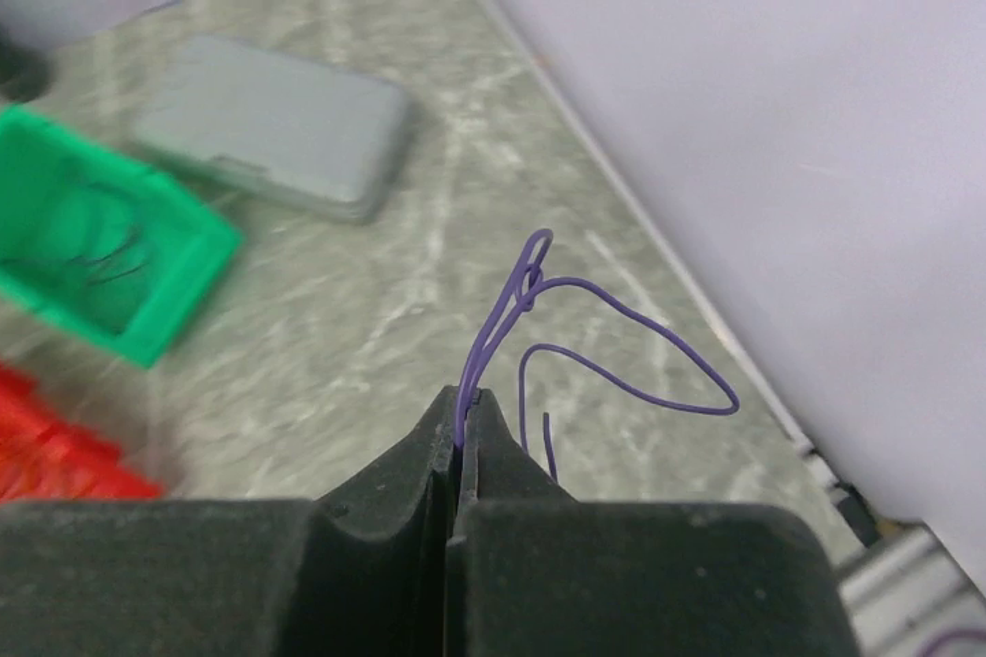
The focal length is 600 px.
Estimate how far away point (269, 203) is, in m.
0.494
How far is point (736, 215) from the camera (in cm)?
44.5
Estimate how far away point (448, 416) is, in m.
0.120
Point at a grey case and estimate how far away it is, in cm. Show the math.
Position in the image: (282, 123)
Edge pixels: (157, 87), (396, 160)
Span in pixels = sqrt((396 - 157)^2 + (160 - 87)^2) = 250 px
Physical span: about 19.8 cm
Depth = focal length * physical span / span in pixels = 600 * 19.8 / 250 = 47.5 cm
